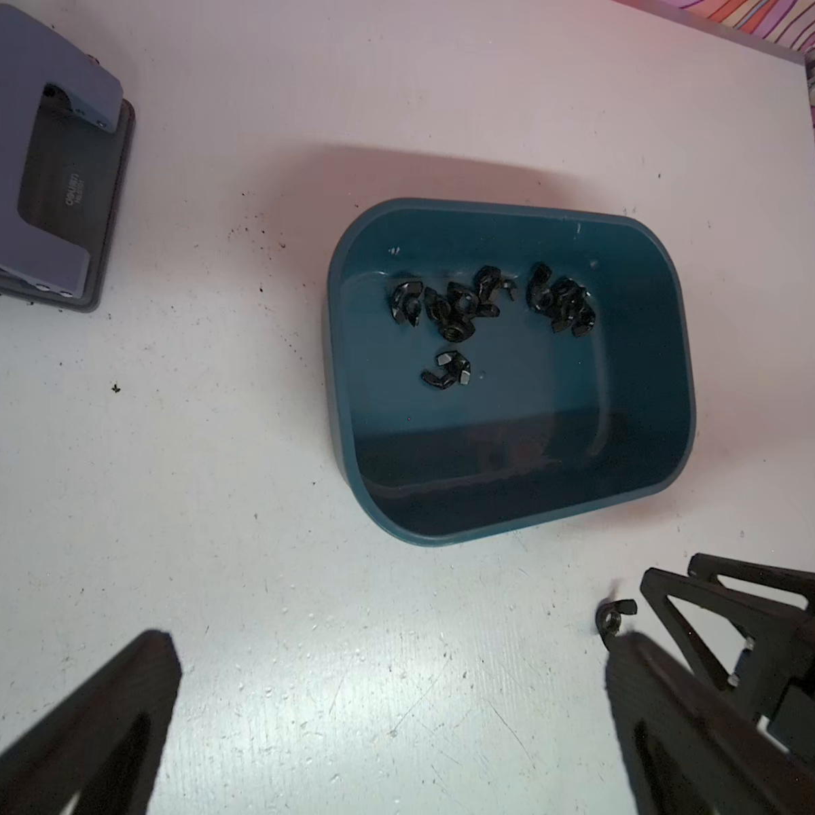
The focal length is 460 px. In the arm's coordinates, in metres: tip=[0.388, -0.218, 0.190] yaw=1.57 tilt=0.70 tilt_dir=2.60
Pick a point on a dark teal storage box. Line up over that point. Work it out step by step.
Dark teal storage box: at (567, 431)
Where the gripper would land: (267, 533)
Offset right in the image ≈ 0.217 m
Offset up in the image ≈ 0.056 m
Image right, in the arm's axes = (cos(yaw), sin(yaw)) = (cos(1.57), sin(1.57)) = (0.001, 1.000)
Image up, in the arm's axes = (-sin(yaw), cos(yaw)) = (-1.000, 0.001)
Move = offset right × image right + offset up × image up = 0.217 × (0.001, 1.000) + 0.056 × (-1.000, 0.001) = (-0.056, 0.217) m
Goal = tip + move = (0.388, -0.218) + (-0.056, 0.217) = (0.332, -0.001) m
Distance to move = √((-0.056)² + 0.217²) = 0.224 m
Lined up before the move (within 0.02 m)? 0.224 ≥ 0.02, so no
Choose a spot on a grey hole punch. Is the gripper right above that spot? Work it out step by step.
Grey hole punch: at (24, 106)
Where the gripper would land: (267, 533)
Offset right in the image ≈ -0.109 m
Offset up in the image ≈ 0.174 m
Image right, in the arm's axes = (cos(yaw), sin(yaw)) = (cos(1.57), sin(1.57)) = (0.001, 1.000)
Image up, in the arm's axes = (-sin(yaw), cos(yaw)) = (-1.000, 0.001)
Move = offset right × image right + offset up × image up = -0.109 × (0.001, 1.000) + 0.174 × (-1.000, 0.001) = (-0.174, -0.109) m
Goal = tip + move = (0.388, -0.218) + (-0.174, -0.109) = (0.214, -0.327) m
Distance to move = √((-0.174)² + (-0.109)²) = 0.205 m
Lined up (within 0.02 m)? 0.205 ≥ 0.02, so no
